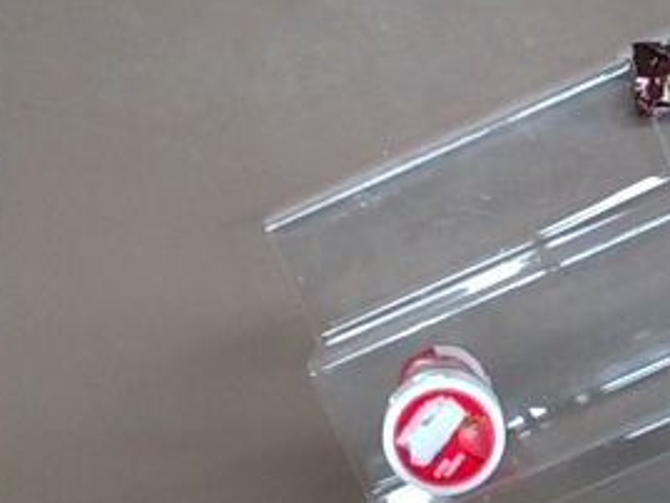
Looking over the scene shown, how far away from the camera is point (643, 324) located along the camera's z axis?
573 mm

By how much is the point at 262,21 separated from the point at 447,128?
0.12 metres

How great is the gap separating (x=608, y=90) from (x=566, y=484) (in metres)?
0.23

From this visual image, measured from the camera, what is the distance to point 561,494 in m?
0.53

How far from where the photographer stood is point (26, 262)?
0.61 meters

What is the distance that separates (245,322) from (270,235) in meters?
0.06

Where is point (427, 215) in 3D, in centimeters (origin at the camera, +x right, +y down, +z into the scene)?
(5.4, -2.1, 57.7)

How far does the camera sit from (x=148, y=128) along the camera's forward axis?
1.954 feet

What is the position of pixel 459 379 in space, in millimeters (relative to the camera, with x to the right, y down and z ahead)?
(51, 52, 398)

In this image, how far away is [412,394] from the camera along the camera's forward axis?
400mm

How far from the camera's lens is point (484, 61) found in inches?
22.38

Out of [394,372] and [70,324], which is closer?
[394,372]

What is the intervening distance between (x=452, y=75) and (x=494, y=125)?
3.8cm

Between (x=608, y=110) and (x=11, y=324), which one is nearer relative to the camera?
(x=608, y=110)

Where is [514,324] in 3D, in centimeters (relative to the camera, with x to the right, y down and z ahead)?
(10.6, 4.4, 57.9)

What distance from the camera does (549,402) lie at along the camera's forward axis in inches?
22.93

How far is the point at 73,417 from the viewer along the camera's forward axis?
2.022 ft

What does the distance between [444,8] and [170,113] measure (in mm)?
170

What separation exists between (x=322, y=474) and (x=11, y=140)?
26.8 cm

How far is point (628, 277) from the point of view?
57.2 cm
